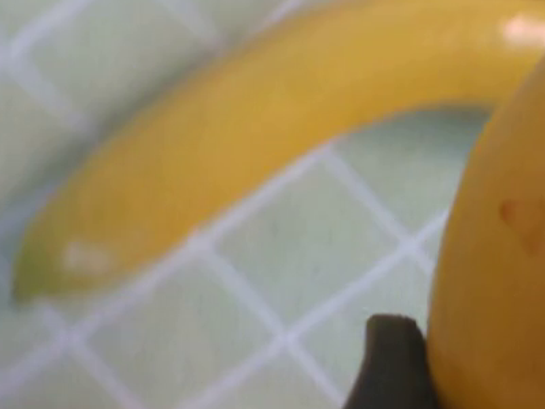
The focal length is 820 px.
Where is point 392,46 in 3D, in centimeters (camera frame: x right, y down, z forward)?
(3.1, -4.1, 21.1)

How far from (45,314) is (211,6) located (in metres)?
0.10

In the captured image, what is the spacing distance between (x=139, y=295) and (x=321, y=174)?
0.07 metres

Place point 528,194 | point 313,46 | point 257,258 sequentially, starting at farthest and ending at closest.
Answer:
point 257,258, point 313,46, point 528,194

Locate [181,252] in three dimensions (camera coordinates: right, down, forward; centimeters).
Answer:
(-2.7, 1.4, 24.9)

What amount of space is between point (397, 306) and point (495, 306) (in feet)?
0.56

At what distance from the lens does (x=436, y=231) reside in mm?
248

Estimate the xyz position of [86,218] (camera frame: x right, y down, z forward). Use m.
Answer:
(-0.049, 0.004, 0.222)

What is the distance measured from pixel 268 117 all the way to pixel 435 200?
0.07m

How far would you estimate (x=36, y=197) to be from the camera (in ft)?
0.82

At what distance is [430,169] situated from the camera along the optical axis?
249 mm

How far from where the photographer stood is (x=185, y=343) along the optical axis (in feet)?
0.82

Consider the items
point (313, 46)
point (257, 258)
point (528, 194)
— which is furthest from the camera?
point (257, 258)

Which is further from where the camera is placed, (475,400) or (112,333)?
(112,333)

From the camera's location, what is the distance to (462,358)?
0.08 m

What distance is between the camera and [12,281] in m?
0.23

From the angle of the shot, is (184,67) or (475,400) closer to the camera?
(475,400)

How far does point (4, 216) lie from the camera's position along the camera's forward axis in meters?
0.25

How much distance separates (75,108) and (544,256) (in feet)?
0.64

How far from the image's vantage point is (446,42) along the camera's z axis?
0.21 metres

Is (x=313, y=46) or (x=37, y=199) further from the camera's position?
(x=37, y=199)

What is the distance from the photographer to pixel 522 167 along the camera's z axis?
0.272 ft

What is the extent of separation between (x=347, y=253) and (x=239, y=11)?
0.08 m
